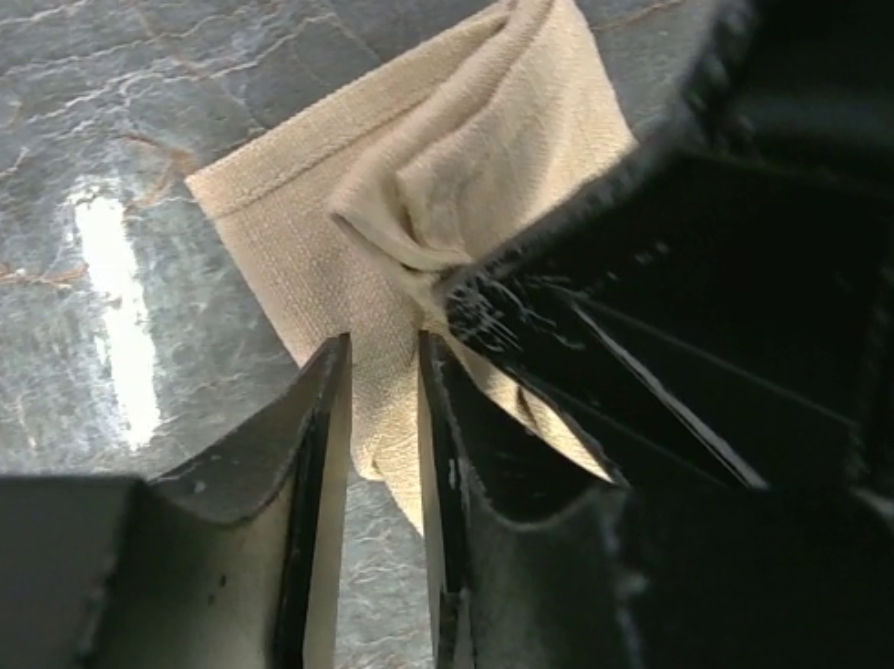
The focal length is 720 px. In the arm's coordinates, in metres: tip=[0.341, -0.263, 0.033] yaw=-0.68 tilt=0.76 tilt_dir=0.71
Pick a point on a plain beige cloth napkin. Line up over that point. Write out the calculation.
Plain beige cloth napkin: pixel (427, 161)
Spot straight below the gripper: (379, 347)
Gap right in the picture ~ 0.008 m
Gap up in the picture ~ 0.040 m
Picture right, in the arm's axes = (cos(yaw), sin(yaw)) = (cos(-0.68), sin(-0.68)) = (0.778, -0.629)
Picture up, in the arm's axes = (-sin(yaw), cos(yaw)) = (0.629, 0.778)
Move = gap right * picture right + gap up * picture up = 0.008 * (0.778, -0.629) + 0.040 * (0.629, 0.778) = (0.031, 0.026) m
Goal = tip + move = (0.341, -0.263) + (0.031, 0.026) = (0.372, -0.237) m
Length of the move = sqrt(0.031**2 + 0.026**2) = 0.040 m
Lined up before moving (within 0.02 m)? 0.040 >= 0.02, so no
